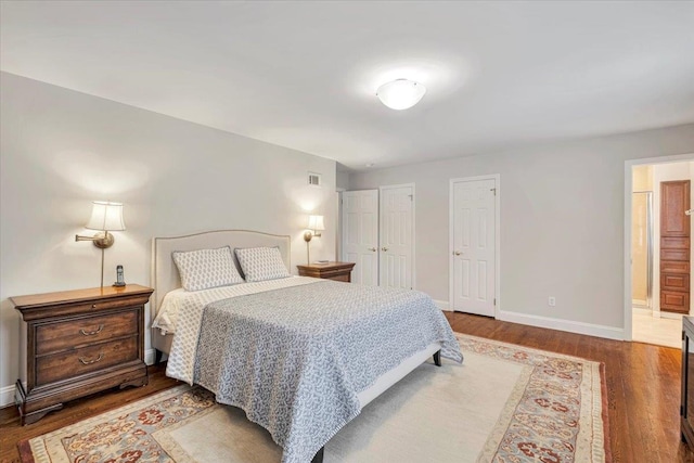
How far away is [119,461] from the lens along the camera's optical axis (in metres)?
1.77

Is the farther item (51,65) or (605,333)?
(605,333)

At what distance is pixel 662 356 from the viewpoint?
3.29 m

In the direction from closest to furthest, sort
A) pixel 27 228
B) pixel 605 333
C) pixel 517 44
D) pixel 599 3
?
pixel 599 3 → pixel 517 44 → pixel 27 228 → pixel 605 333

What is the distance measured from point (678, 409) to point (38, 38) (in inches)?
190

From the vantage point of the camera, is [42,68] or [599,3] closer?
[599,3]

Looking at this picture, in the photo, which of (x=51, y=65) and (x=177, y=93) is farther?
(x=177, y=93)

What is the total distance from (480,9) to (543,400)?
2594mm

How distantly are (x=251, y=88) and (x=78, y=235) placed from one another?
6.11 feet

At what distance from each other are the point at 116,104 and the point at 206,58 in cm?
134

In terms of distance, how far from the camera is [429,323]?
2.83 meters

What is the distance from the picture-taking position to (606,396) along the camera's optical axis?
8.07ft

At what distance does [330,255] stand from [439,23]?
3.82 meters

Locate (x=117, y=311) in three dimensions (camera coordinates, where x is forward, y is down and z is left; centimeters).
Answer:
(253, 62, 178)

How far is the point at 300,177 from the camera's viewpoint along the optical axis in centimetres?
470

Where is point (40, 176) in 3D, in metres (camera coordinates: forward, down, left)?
(2.52, -0.43, 2.36)

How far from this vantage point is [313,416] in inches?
65.1

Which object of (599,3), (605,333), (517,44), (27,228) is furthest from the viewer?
(605,333)

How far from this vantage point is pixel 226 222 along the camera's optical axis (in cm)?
375

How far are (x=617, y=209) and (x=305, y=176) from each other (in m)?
3.93

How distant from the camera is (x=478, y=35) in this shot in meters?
1.90

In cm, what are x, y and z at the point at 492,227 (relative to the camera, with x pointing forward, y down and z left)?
(472, -6, -211)

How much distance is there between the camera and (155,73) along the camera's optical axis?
237cm
